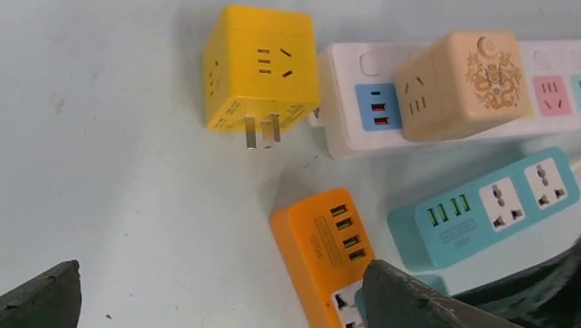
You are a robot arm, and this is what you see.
Is the claim 'the teal power strip is not on the right side of the photo' correct? -> No.
To keep the teal power strip in the shot while discarding one half, right or left, which half goes? -> Left.
In a Cartesian frame with y pointing up over the image, would subtracting the y of the yellow cube adapter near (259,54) from the y of the teal power strip give a negative or positive number? -> Negative.
